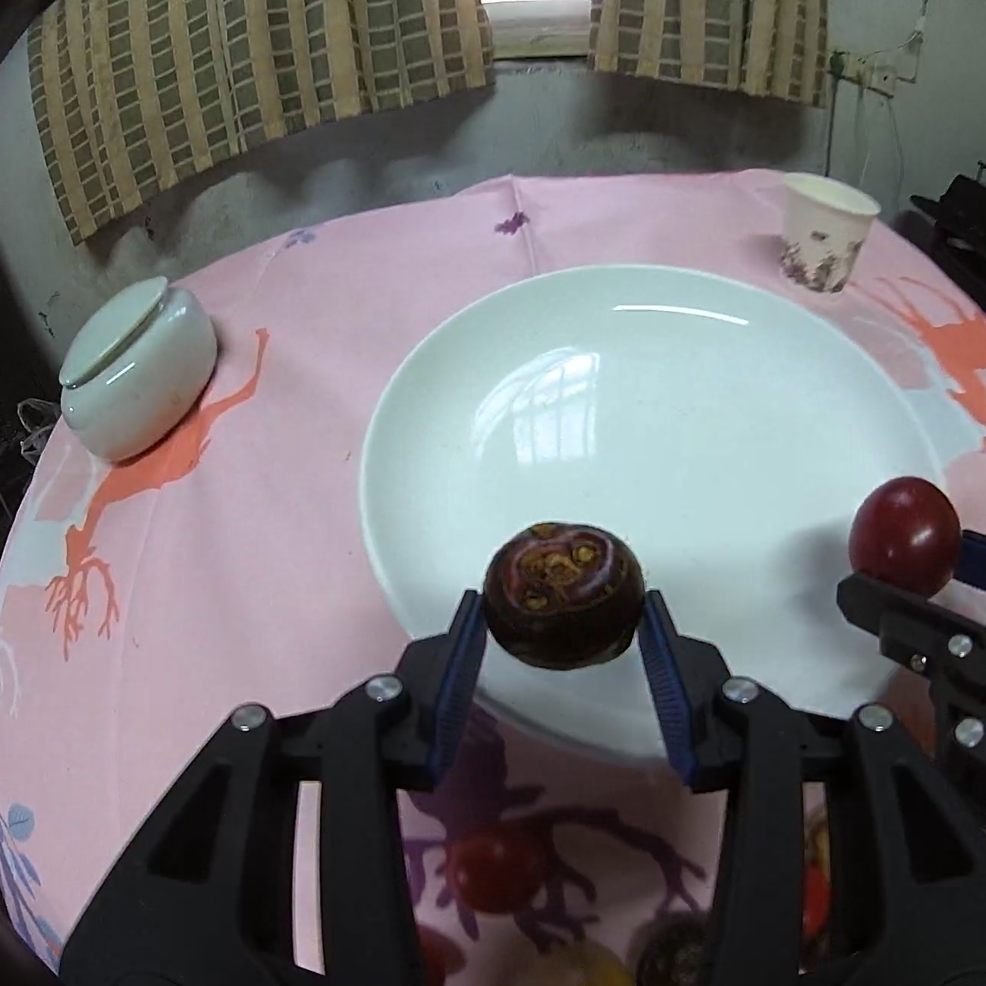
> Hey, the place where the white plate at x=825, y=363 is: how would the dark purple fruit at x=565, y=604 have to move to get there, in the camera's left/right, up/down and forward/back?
Right by 14.5 centimetres, up by 9.4 centimetres and forward by 11.6 centimetres.
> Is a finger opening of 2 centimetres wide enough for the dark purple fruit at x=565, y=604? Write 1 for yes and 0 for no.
0
